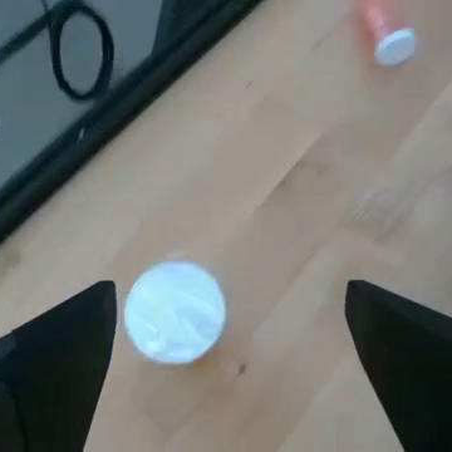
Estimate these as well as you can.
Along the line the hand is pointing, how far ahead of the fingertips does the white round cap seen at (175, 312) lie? Looks like 0.058 m.
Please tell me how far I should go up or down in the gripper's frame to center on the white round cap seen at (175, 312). You'd move 0.039 m down.
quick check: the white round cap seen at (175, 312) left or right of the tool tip Left for the white round cap seen at (175, 312).
